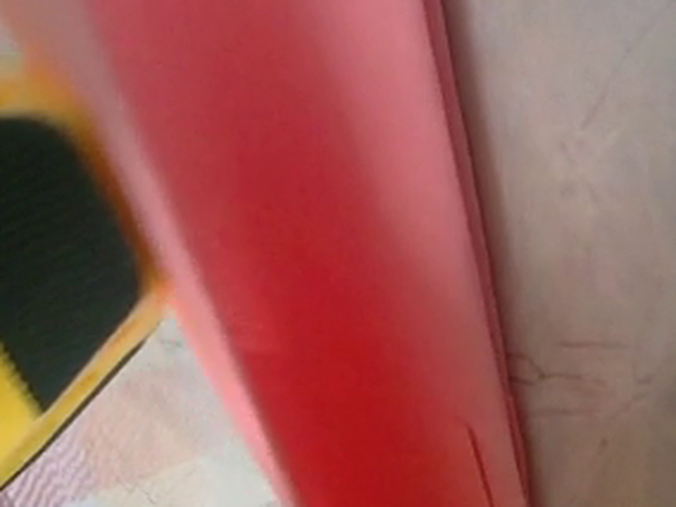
Seen from the camera, point (x=391, y=451) lies at a depth of 75 mm.
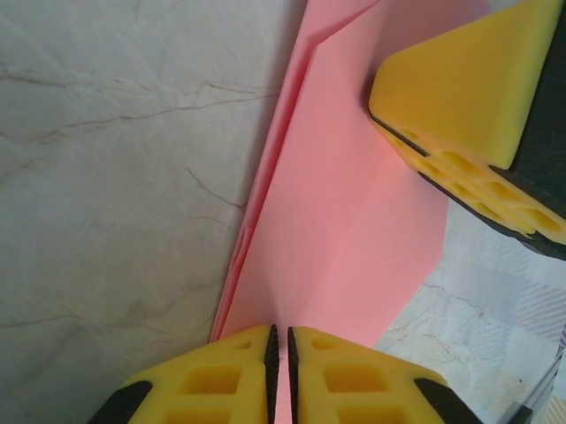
Seen from the camera, point (x=355, y=244) lies at a depth of 110 mm.
